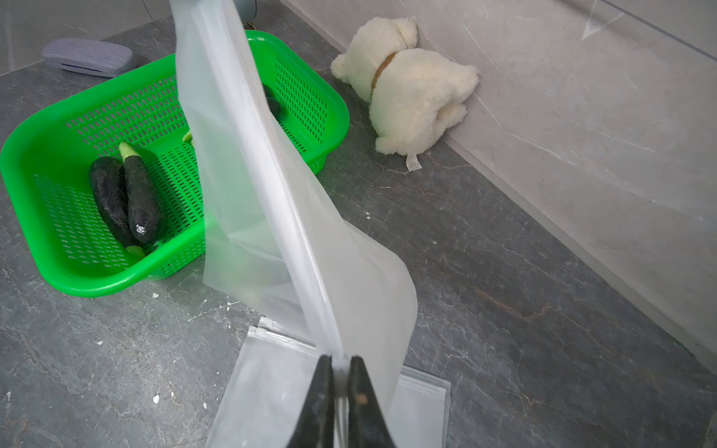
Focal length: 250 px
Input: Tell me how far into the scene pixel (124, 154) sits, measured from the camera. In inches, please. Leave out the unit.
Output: 14.5
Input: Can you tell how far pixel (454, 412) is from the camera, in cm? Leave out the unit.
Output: 29.5
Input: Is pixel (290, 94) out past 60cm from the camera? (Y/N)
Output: N
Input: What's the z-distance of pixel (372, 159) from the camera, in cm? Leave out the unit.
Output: 43.0
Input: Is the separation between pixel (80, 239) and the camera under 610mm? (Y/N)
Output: Y
